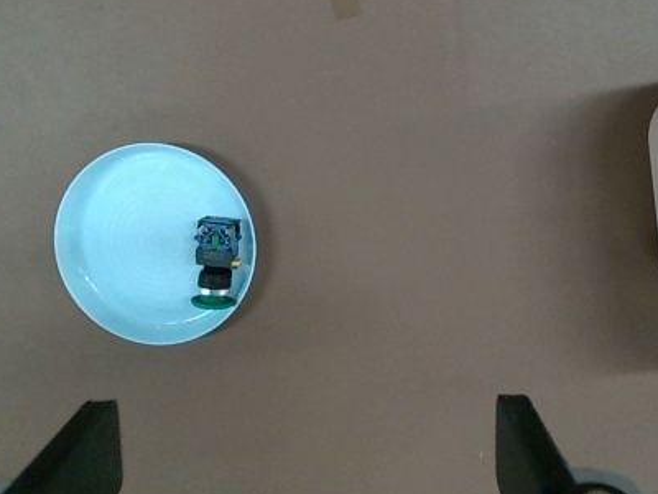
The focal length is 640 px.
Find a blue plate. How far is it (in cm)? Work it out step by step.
Pixel: (134, 206)
Edge pixels: (155, 144), (155, 343)
Size in pixels = 343 − 144 = 199 px
Real size ≈ 18.2 cm
Distance = focal length × real size ÷ size in pixels = 640 × 18.2 ÷ 199 = 58.5 cm
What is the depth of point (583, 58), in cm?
54.5
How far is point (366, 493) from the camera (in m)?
0.599
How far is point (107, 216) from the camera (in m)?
0.583
